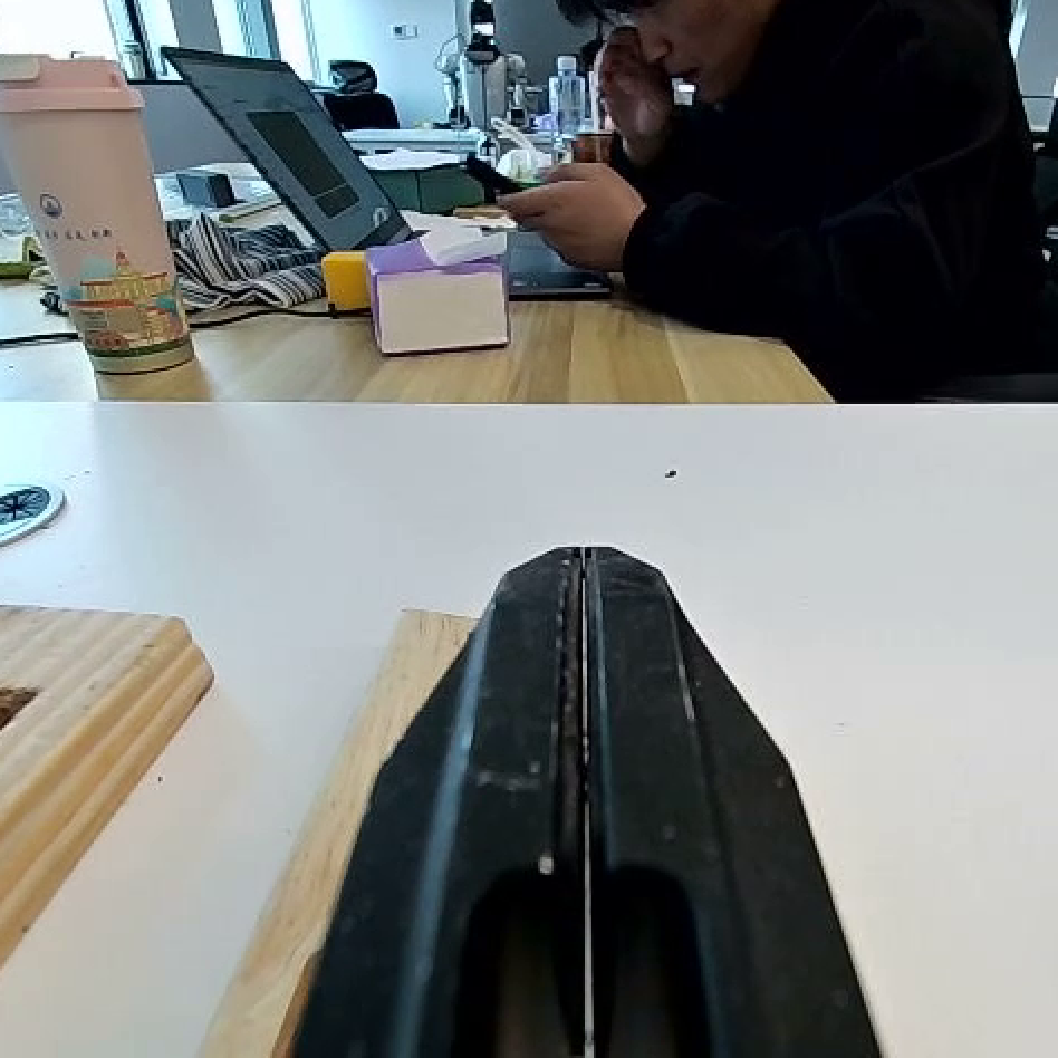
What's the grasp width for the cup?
Approx. 0.076 meters
